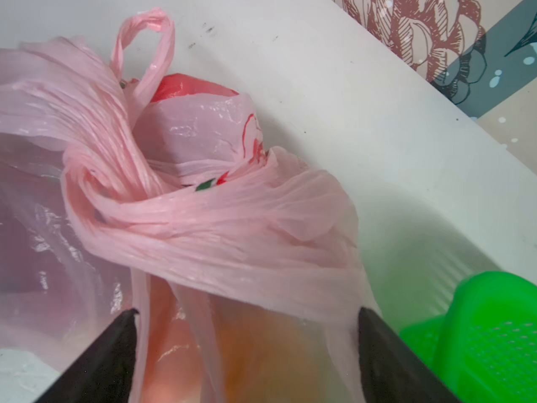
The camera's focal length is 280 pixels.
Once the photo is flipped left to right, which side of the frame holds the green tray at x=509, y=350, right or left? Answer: Left
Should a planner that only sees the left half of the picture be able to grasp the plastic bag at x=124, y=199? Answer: Yes
